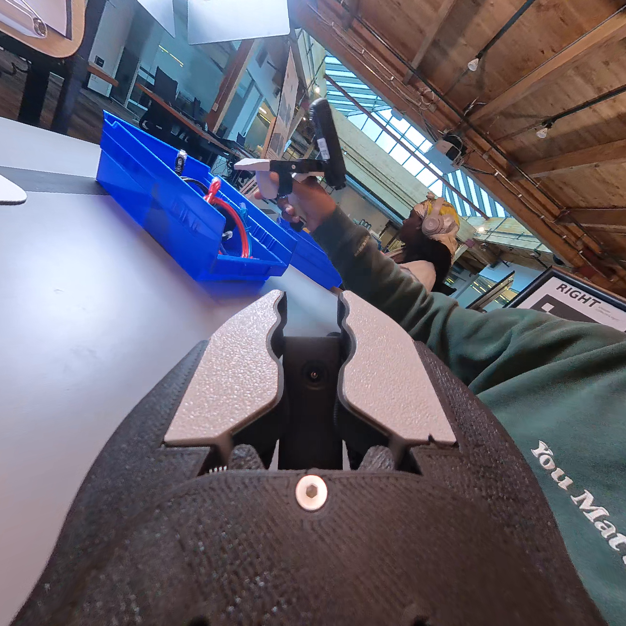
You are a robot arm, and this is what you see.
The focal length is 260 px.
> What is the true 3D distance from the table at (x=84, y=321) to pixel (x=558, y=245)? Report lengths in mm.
Approximately 6512 millimeters.
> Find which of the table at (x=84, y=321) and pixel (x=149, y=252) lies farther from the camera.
Pixel (x=149, y=252).
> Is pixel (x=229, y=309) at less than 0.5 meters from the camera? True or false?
True.
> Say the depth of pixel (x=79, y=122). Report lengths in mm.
Approximately 2853 millimeters.
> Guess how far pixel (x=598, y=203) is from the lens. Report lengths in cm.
Approximately 394.0 centimeters.
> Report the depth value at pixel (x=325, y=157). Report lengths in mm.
Approximately 435 millimeters.
